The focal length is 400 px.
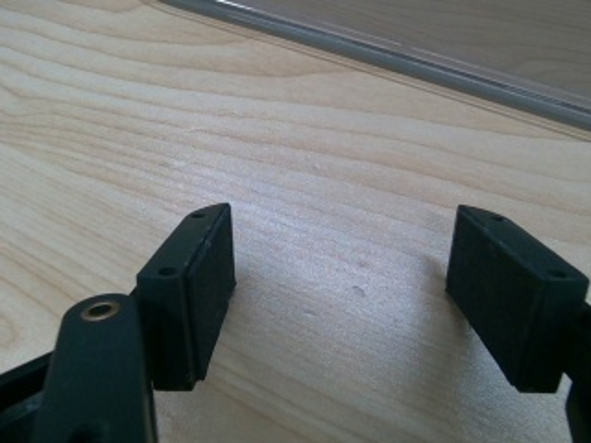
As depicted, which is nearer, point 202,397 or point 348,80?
point 202,397

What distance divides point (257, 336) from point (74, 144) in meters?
0.090

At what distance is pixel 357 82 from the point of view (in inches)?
5.77

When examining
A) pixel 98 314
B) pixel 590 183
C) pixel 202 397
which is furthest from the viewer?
pixel 590 183

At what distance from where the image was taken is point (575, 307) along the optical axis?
65mm

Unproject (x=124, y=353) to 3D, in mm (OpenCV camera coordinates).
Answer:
(-23, 18, 55)

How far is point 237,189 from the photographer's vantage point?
0.125 metres

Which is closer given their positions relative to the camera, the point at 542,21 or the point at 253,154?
the point at 253,154

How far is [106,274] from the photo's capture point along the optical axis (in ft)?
0.367

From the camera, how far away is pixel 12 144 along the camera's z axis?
0.444 ft

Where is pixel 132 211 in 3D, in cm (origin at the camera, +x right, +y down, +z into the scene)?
(-4.9, -0.3, 12.1)

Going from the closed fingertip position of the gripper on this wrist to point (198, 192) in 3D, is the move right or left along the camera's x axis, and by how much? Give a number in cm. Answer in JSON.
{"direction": "left", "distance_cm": 4.2}

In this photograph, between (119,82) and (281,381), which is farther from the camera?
(119,82)

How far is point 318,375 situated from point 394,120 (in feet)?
0.287

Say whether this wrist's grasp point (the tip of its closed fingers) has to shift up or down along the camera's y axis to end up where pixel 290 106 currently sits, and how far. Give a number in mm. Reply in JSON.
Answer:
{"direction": "up", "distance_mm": 47}

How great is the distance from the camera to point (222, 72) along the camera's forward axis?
0.491ft

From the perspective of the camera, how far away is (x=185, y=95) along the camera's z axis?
0.144 meters

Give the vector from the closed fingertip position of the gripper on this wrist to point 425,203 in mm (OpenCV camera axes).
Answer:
(27, -12, 9)

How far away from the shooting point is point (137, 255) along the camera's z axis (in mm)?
114

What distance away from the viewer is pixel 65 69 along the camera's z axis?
0.153m

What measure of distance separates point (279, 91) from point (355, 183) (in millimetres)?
47

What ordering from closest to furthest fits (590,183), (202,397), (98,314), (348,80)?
(98,314)
(202,397)
(590,183)
(348,80)

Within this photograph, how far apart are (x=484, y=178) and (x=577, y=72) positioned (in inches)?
2.63

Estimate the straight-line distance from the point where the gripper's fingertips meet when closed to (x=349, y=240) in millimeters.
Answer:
4

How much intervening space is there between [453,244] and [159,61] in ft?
0.412

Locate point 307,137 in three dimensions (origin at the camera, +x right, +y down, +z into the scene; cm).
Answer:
(0.4, -2.8, 13.4)

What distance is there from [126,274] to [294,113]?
75 millimetres
